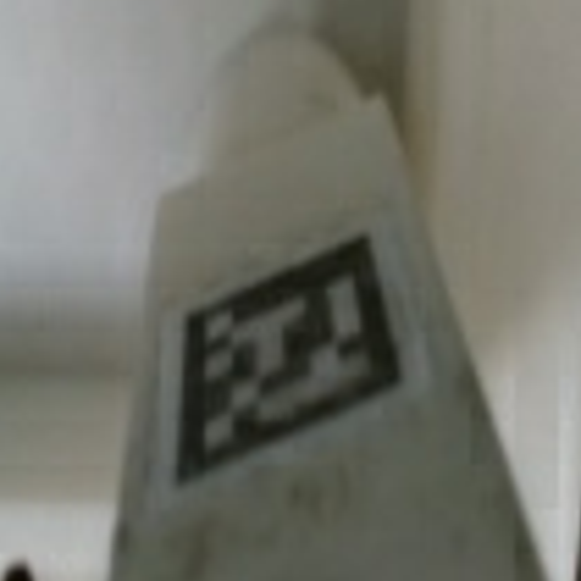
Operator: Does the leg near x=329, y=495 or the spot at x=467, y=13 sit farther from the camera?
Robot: spot at x=467, y=13
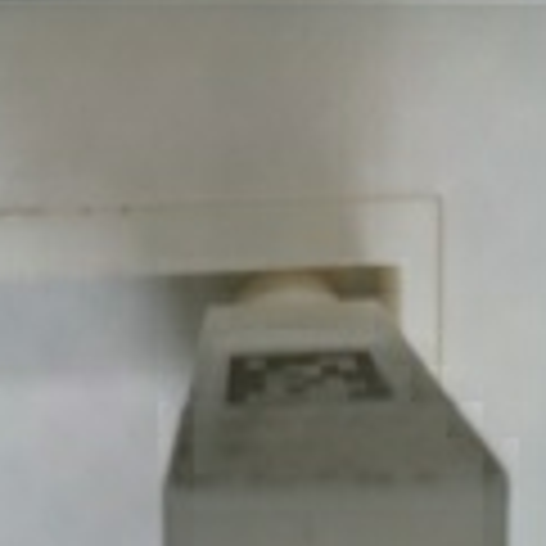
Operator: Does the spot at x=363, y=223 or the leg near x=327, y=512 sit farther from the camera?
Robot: spot at x=363, y=223
